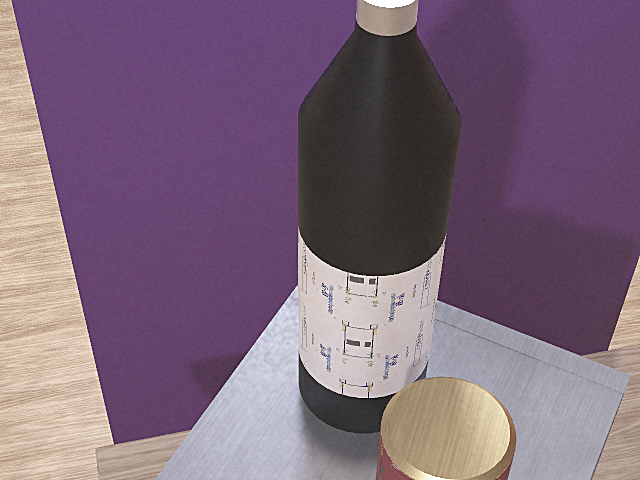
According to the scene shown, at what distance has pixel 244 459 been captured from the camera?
67.0cm

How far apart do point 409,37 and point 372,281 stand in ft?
0.476

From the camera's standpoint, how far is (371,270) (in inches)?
22.51

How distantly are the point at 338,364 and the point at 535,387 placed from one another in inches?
6.29

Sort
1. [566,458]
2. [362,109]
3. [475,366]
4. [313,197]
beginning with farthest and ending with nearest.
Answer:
1. [475,366]
2. [566,458]
3. [313,197]
4. [362,109]

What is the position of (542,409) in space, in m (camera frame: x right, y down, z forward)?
(0.152, 0.116, 0.701)

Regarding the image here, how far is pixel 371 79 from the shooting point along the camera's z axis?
1.663 ft

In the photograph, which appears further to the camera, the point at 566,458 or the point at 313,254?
the point at 566,458

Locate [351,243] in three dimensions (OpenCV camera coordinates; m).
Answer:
(0.017, 0.002, 0.560)

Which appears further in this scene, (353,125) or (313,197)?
(313,197)

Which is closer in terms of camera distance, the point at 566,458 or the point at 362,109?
the point at 362,109

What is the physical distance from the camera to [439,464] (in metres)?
0.542

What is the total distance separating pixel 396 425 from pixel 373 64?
0.196 m

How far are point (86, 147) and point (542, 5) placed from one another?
20.40 inches

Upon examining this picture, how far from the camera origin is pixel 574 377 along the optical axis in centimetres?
72.1

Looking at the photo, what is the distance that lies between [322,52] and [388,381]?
1.742ft

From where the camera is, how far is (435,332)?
74.8 cm

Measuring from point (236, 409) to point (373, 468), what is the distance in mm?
102

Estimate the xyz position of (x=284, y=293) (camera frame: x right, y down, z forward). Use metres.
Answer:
(-0.047, 0.070, 1.349)

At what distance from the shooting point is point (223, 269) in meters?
1.290

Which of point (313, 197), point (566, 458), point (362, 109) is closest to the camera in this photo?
point (362, 109)

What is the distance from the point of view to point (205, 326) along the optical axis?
4.456ft

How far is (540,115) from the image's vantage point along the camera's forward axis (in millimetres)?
1232
